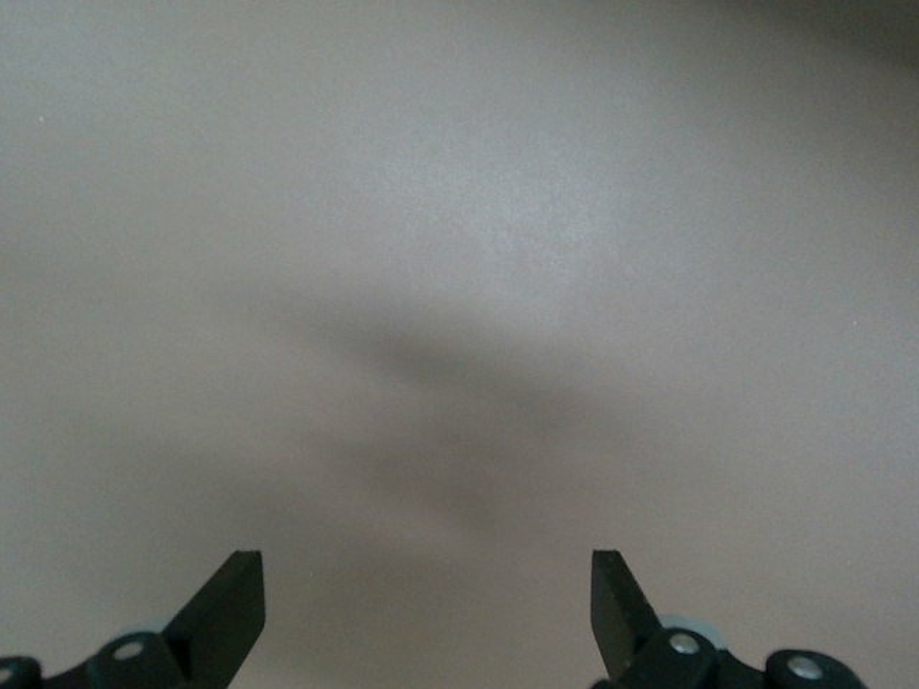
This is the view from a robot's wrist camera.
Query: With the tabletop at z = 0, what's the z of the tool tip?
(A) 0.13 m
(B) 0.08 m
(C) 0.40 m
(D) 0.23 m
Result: D
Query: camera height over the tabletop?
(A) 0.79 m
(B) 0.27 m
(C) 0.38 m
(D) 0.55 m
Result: C
